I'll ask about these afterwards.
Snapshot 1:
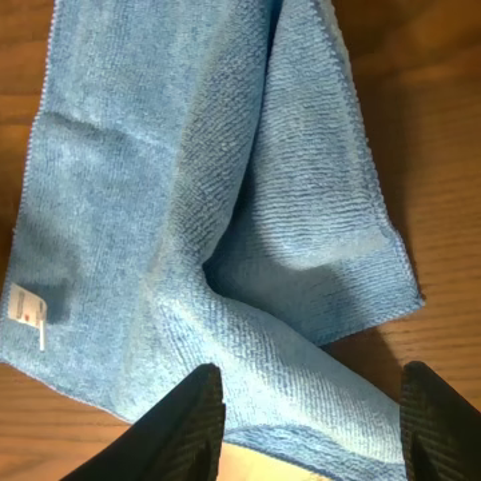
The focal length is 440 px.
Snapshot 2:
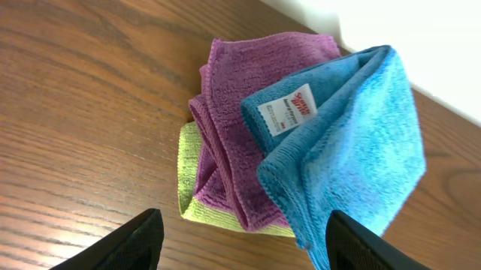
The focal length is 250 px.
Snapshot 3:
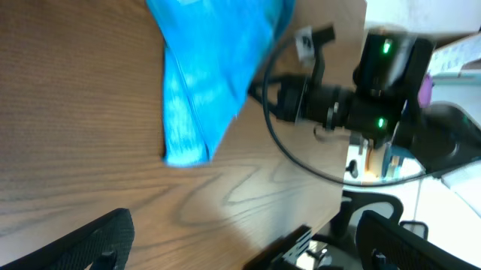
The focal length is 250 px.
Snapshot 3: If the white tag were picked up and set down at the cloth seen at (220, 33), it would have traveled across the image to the left.
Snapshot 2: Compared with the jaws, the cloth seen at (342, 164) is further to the right in the image.
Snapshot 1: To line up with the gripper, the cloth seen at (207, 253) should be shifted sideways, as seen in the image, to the right.
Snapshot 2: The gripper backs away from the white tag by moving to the left.
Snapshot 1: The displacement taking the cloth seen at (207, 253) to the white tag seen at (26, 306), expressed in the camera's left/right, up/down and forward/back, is 11 cm to the left, 3 cm down and 5 cm forward.
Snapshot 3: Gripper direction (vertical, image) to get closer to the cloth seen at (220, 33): up.
